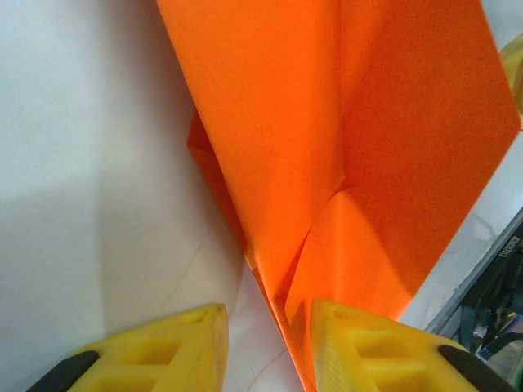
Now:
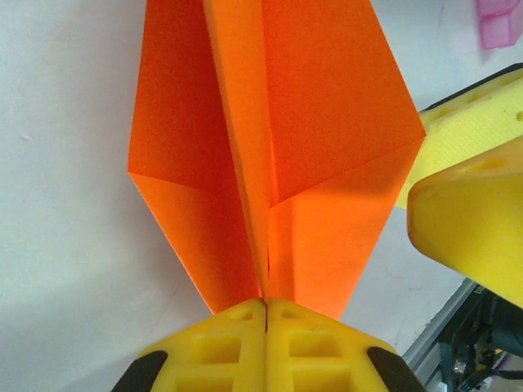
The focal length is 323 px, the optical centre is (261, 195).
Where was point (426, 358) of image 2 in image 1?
[448, 323]
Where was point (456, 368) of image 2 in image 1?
[476, 332]
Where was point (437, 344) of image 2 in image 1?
[460, 308]
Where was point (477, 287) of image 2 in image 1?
[502, 249]
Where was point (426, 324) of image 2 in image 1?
[455, 290]
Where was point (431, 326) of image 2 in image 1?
[459, 291]
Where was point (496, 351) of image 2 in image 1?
[509, 314]
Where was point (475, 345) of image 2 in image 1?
[497, 310]
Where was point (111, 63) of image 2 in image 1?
out of view
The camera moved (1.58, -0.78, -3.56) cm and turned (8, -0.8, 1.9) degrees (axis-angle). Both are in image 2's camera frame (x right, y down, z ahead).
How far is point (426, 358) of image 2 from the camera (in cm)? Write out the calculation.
In image 1: (448, 323)
Lens distortion: small
Corrected for the turn = (448, 323) rotated by (-8, 0.8, -1.9) degrees = (472, 373)
Shift in x = 472 - 426 = 46 px
Pixels from centre = 472 - 261 = 211 px
Depth = (focal length * move right - pixels from centre * move ahead) / shift = (323 * 1.58 - 211 * (-3.56)) / 46 = (510.34 - (-751.16)) / 46 = 1261.5 / 46 = 27.4 cm
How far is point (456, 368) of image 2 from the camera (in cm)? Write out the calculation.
In image 1: (476, 332)
Lens distortion: small
Corrected for the turn = (476, 332) rotated by (-8, 0.8, -1.9) degrees = (504, 383)
Shift in x = 504 - 456 = 48 px
Pixels from centre = 504 - 261 = 243 px
Depth = (focal length * move right - pixels from centre * move ahead) / shift = (323 * 1.58 - 243 * (-3.56)) / 48 = (510.34 - (-865.08)) / 48 = 1375.42 / 48 = 28.7 cm
